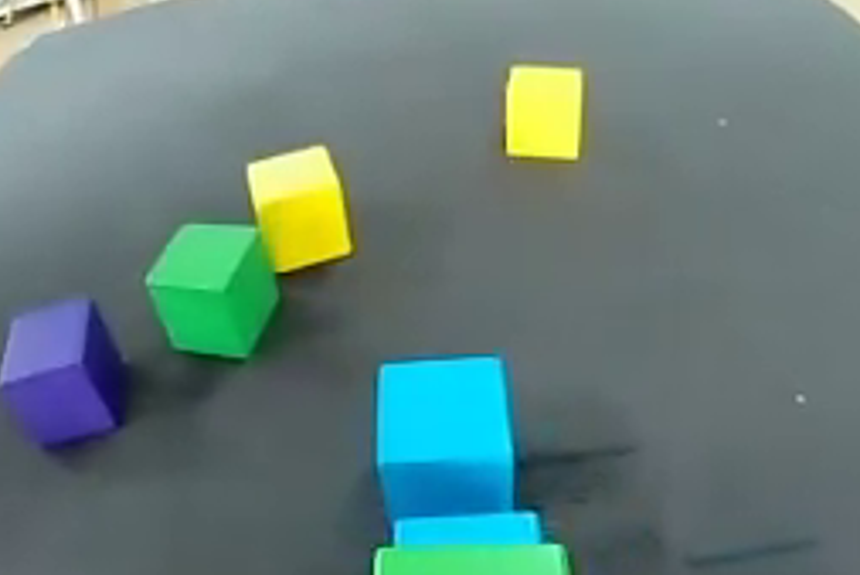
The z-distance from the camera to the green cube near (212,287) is 196 millimeters.
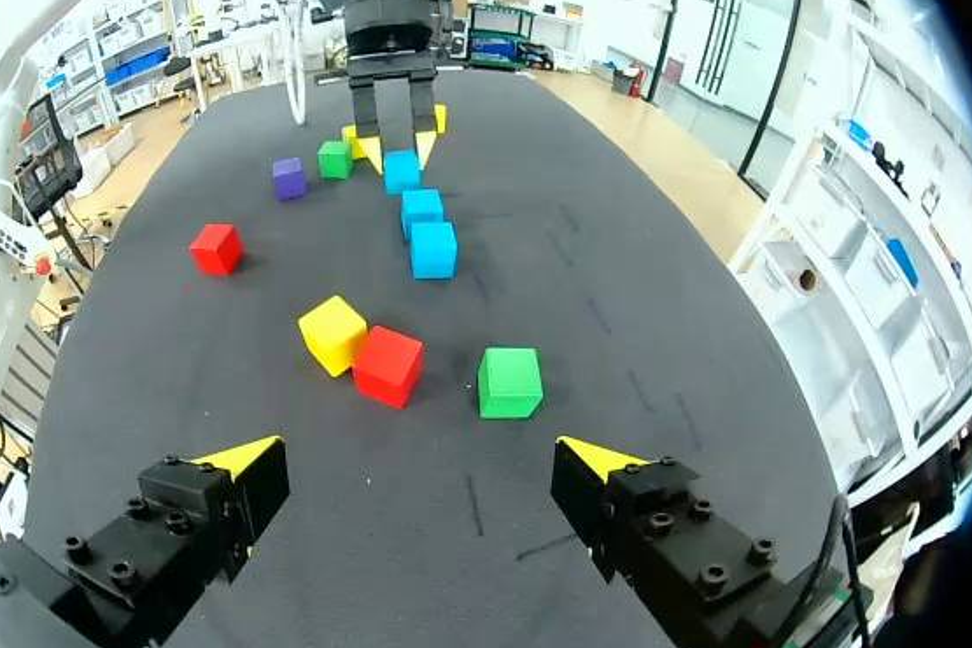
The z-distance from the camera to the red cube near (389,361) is 195 millimeters.
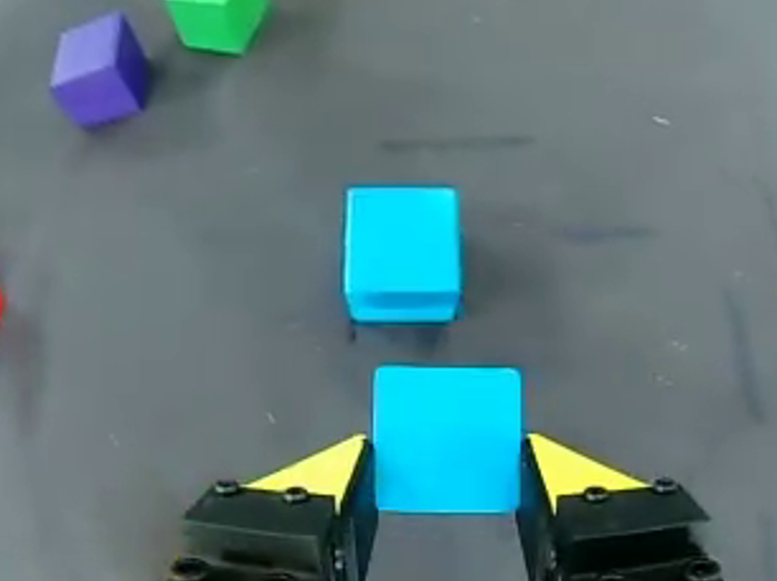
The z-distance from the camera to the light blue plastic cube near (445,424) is 99 millimeters.
